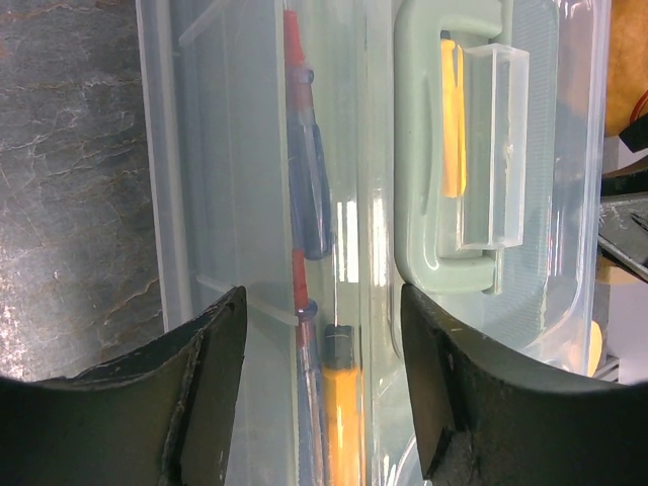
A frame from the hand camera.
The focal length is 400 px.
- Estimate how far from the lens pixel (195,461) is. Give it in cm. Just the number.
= 8.8
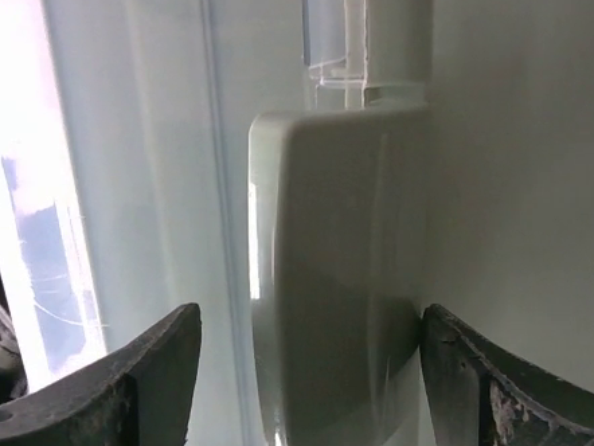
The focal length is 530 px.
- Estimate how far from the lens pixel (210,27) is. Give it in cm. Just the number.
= 14.8
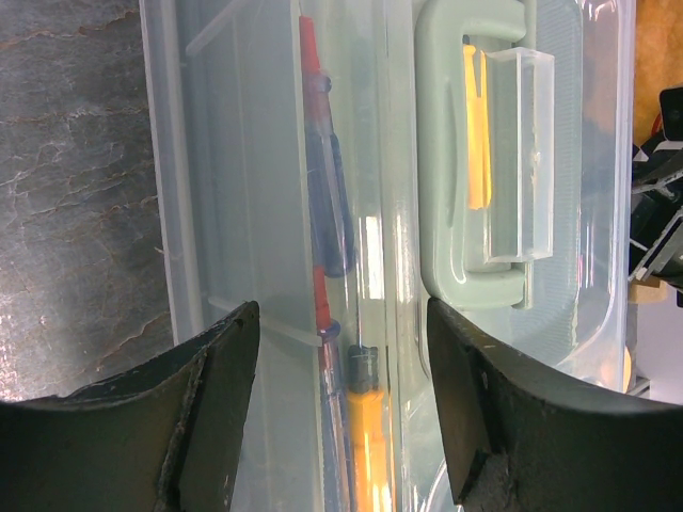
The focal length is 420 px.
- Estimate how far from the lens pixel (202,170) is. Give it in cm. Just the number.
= 16.5
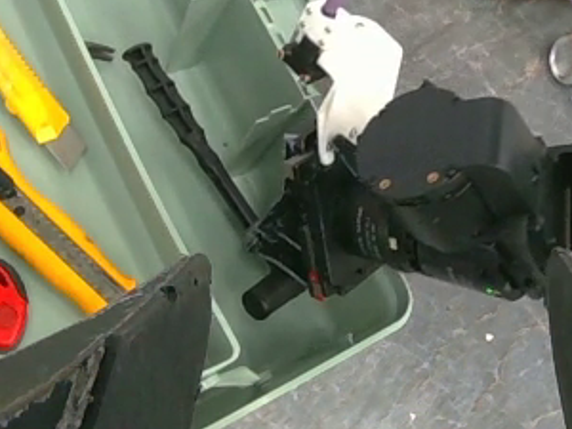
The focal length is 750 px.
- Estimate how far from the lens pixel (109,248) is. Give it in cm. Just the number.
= 41.7
